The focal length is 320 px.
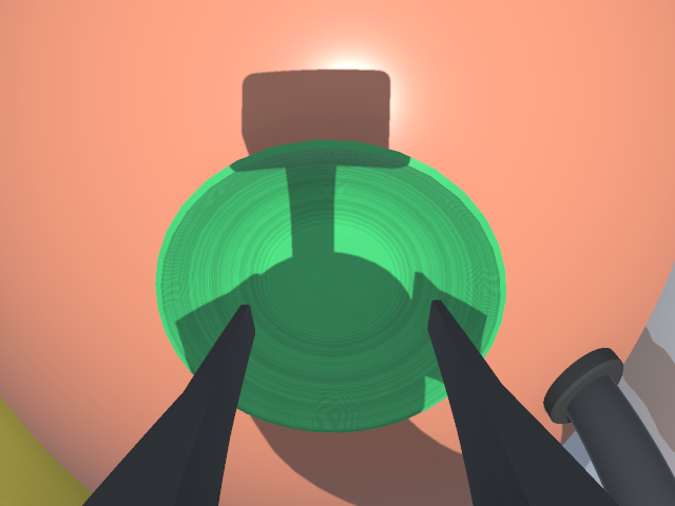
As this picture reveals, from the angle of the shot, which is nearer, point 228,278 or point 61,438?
point 228,278

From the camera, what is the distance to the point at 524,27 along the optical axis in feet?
0.368

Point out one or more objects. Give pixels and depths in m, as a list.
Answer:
- bowl (330, 280): 0.170 m

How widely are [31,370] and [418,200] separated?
0.458 meters

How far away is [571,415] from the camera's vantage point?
206mm

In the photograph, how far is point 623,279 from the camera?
0.177 metres

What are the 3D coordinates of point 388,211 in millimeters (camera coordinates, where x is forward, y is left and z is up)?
(146, -24, 19)

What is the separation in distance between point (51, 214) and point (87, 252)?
0.041 metres

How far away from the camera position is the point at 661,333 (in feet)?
0.957

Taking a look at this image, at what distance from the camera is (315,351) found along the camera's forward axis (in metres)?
0.188

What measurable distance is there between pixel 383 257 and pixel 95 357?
261mm

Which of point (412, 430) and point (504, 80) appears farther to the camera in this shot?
point (412, 430)

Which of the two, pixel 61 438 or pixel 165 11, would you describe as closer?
pixel 165 11

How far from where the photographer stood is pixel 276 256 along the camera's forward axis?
0.538 feet

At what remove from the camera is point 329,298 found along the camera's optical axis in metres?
0.175

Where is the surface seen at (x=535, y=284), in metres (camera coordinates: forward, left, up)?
(0.177, -0.128, -0.020)

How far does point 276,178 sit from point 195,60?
7.7cm

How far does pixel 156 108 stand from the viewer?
13.2 cm
